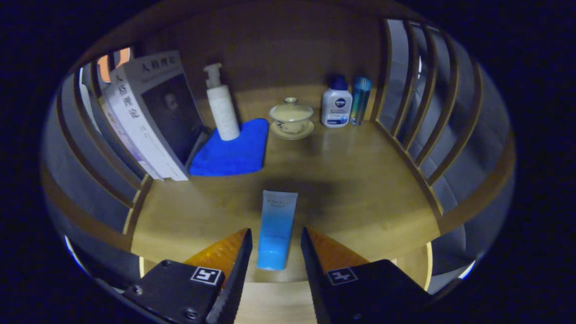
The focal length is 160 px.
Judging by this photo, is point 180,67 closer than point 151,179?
Yes

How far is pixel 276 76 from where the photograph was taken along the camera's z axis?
274 mm

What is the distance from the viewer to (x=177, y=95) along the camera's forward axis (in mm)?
219

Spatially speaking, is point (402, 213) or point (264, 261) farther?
point (402, 213)

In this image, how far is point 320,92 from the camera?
0.310 meters

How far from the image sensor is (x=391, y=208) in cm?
19.3

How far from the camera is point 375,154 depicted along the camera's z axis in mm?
280

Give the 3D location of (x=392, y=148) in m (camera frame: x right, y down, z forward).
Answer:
(0.225, -0.036, 0.291)

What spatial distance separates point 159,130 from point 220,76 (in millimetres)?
160

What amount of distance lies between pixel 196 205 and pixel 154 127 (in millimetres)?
152

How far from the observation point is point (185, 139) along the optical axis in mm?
257

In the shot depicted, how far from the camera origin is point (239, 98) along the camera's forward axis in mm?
304

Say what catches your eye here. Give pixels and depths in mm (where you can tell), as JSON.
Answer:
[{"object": "slim blue bottle", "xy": [359, 99], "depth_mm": 310}, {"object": "blue-and-white tube", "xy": [276, 229]}, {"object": "saucer", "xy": [290, 136], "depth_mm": 306}, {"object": "blue cloth", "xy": [231, 152], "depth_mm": 275}, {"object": "wooden countertop", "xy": [356, 195], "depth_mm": 218}, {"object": "white pump bottle", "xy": [222, 107], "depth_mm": 268}]

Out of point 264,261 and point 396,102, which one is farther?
point 396,102

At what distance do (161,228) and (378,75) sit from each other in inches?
21.55

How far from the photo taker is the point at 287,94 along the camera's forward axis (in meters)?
0.310

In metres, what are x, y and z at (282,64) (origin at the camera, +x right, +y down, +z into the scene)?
(-0.008, -0.217, 0.255)

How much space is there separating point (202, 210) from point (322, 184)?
0.617 feet
